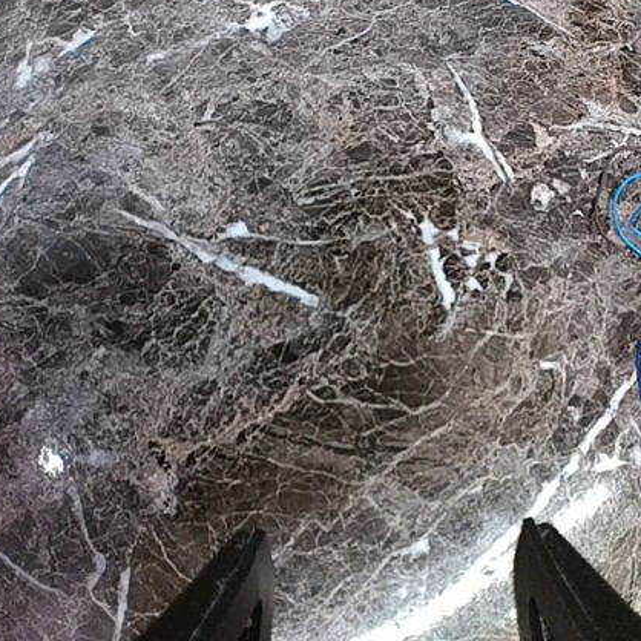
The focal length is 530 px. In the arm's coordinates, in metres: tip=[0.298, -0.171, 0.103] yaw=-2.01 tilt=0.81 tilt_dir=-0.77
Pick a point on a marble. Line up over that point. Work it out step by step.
Marble: at (264, 256)
Where the gripper would land: (311, 508)
Offset right in the picture ≈ -0.020 m
Offset up in the picture ≈ 0.092 m
Picture right, in the arm's axes = (cos(yaw), sin(yaw)) = (cos(-2.01), sin(-2.01)) = (-0.425, -0.905)
Picture up, in the arm's axes = (-sin(yaw), cos(yaw)) = (0.905, -0.425)
Move = offset right · picture right + offset up · picture up = -0.020 · (-0.425, -0.905) + 0.092 · (0.905, -0.425) = (0.092, -0.021) m
Goal = tip + move = (0.298, -0.171) + (0.092, -0.021) = (0.390, -0.192) m
Distance to move = √(0.092² + (-0.021)²) = 0.094 m
Already lined up (within 0.02 m)? 0.094 ≥ 0.02, so no
